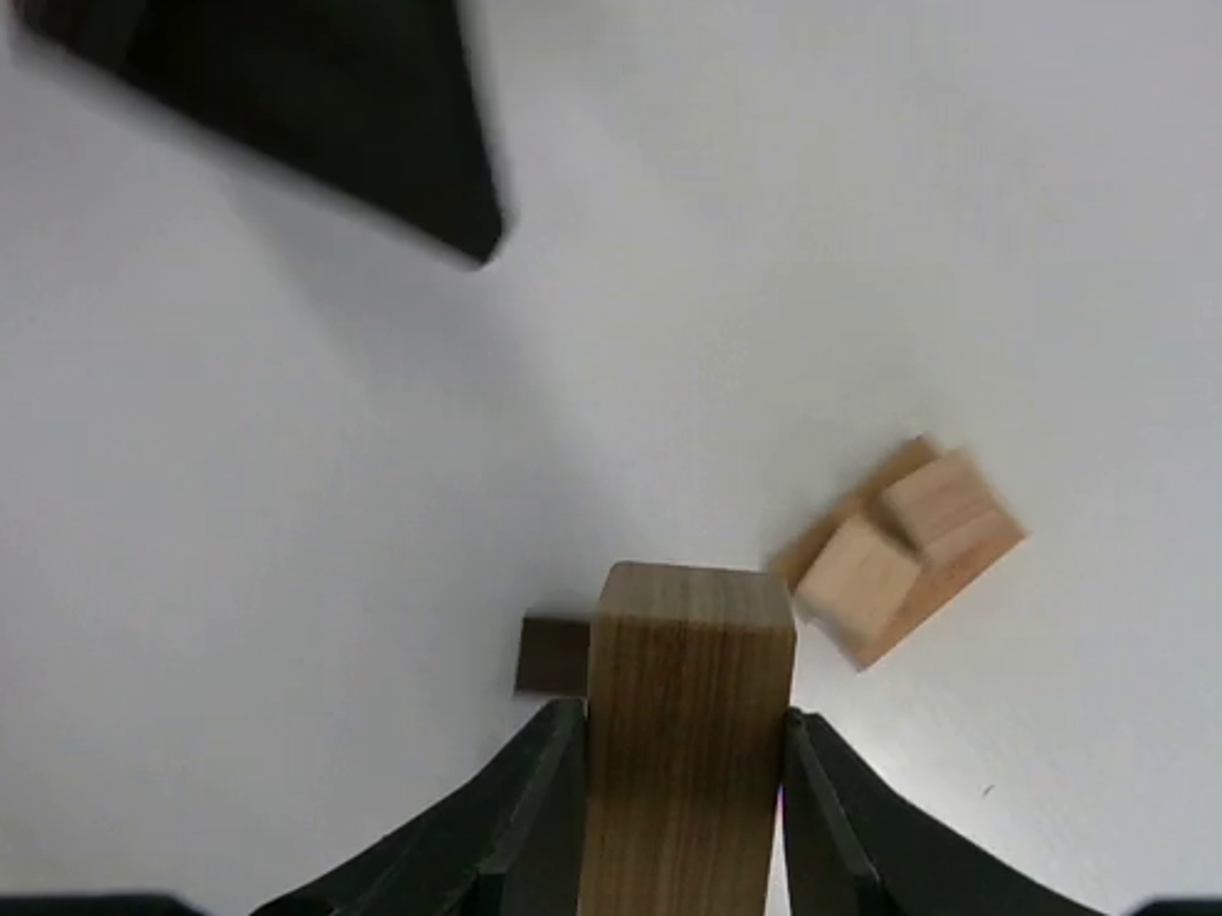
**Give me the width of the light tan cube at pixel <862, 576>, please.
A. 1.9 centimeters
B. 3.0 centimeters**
B. 3.0 centimeters

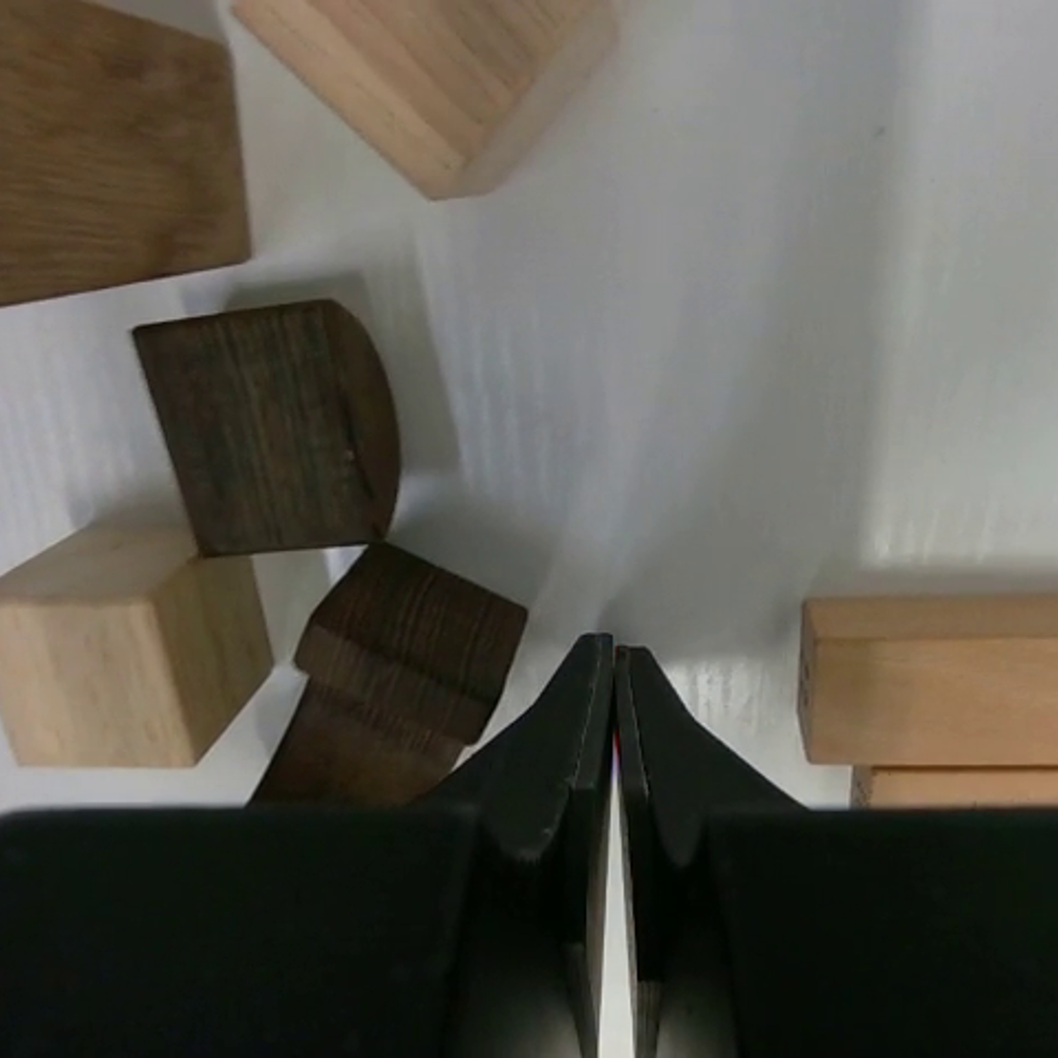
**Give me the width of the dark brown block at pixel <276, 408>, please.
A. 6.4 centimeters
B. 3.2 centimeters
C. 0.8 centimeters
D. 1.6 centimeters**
B. 3.2 centimeters

